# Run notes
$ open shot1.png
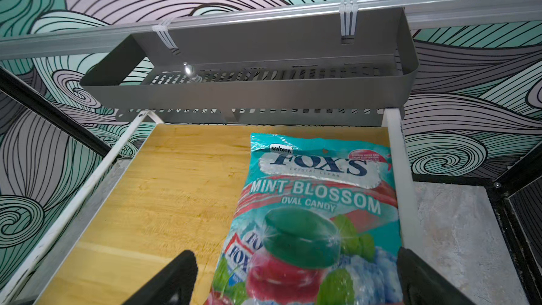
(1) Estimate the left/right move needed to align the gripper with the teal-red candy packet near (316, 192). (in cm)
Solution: Right by 1.8 centimeters.
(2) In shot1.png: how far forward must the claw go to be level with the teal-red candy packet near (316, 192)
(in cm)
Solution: 5.0 centimeters.
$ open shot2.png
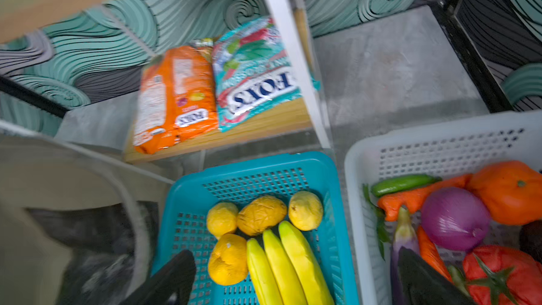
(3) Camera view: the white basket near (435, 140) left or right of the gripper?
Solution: Right.
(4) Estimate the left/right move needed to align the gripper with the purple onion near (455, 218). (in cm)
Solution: Right by 19.5 centimeters.
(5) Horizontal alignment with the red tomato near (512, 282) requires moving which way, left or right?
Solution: Right.
